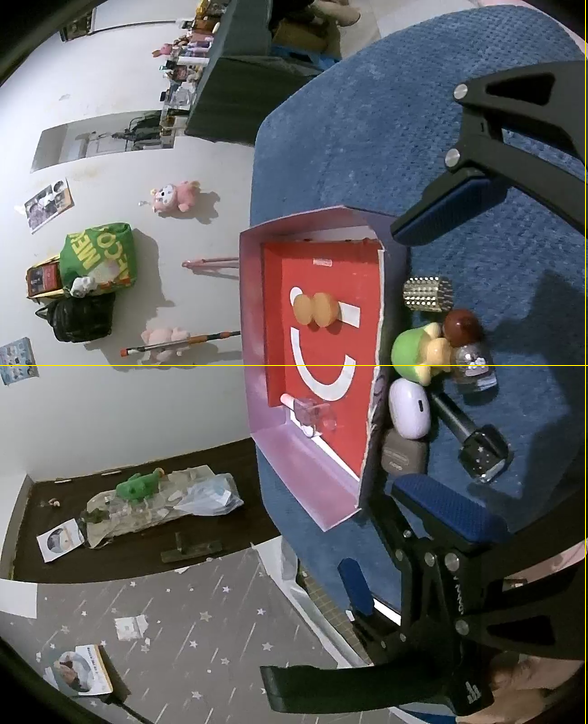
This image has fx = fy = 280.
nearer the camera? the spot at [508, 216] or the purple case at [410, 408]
the spot at [508, 216]
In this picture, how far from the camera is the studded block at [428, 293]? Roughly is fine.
approximately 18 cm
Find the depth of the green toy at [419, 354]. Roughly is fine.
approximately 18 cm
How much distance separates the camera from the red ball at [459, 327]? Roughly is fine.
approximately 16 cm
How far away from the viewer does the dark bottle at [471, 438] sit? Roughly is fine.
approximately 17 cm
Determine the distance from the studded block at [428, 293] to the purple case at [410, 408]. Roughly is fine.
approximately 9 cm
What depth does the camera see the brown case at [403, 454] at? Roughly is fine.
approximately 23 cm
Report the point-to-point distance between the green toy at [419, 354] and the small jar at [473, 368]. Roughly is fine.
approximately 4 cm
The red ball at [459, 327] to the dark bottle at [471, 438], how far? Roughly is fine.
approximately 8 cm
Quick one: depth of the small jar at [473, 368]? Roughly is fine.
approximately 15 cm
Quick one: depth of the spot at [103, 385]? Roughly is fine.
approximately 114 cm
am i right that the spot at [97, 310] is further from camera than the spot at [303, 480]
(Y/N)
Y
